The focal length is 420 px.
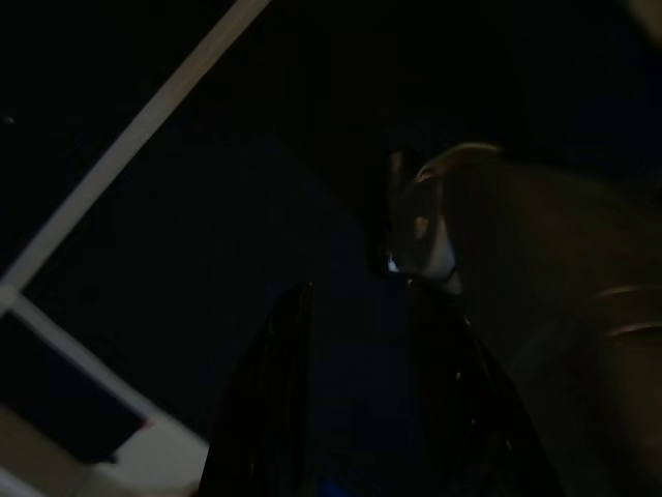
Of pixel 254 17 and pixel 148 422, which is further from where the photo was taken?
pixel 148 422

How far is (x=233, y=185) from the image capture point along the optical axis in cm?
61.6

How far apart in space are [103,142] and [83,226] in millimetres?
130

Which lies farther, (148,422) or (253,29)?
(148,422)

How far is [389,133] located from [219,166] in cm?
24.8

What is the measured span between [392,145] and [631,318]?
526 millimetres

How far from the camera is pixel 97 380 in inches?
28.39

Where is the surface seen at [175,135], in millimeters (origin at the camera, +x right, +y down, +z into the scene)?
(-224, -158, 590)

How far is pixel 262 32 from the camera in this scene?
1.837 ft

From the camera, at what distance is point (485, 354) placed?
3.12 inches

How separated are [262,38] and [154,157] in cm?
22.4

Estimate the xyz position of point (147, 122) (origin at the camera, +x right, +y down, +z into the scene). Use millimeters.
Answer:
(-260, -173, 584)

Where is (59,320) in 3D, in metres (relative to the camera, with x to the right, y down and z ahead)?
(-0.445, 0.118, 0.677)

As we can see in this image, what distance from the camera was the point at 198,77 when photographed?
1.872 feet

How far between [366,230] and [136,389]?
48.8 centimetres

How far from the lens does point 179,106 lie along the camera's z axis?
579 mm

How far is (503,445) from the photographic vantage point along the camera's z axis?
0.07 metres

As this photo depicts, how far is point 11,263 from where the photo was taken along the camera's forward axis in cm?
63.4

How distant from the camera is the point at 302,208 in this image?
0.63 meters

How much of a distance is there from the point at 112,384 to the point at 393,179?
588 millimetres
